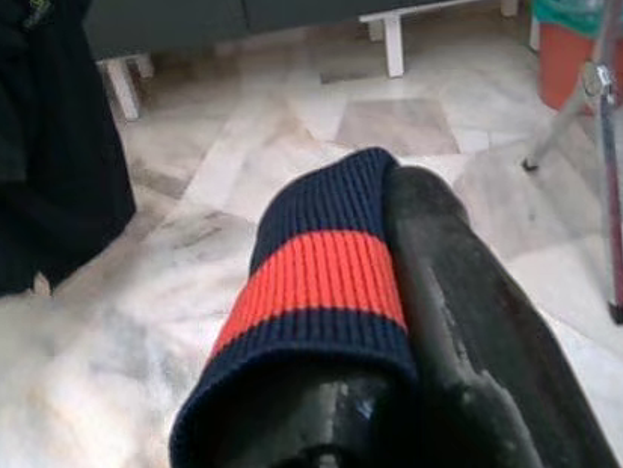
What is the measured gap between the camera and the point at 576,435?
80 millimetres

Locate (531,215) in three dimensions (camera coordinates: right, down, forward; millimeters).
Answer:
(417, -35, 1161)

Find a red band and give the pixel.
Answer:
[320, 281]

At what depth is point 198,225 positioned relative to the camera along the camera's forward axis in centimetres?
128.5

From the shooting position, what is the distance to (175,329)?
1.073 meters

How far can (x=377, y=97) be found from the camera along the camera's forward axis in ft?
5.149

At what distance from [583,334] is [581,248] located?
192 mm

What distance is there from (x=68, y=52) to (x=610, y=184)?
83.8 centimetres

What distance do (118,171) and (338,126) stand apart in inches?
24.33

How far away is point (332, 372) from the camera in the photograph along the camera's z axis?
0.282 ft

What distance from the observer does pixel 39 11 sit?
835mm

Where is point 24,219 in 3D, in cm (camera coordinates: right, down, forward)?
(-44.8, -2.2, 93.9)

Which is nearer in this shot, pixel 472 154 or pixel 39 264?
pixel 39 264

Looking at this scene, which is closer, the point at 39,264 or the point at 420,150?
the point at 39,264

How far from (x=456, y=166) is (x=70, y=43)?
0.795m

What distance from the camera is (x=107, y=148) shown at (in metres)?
1.015

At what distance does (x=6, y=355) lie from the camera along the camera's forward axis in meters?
1.083

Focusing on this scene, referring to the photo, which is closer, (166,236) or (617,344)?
(617,344)
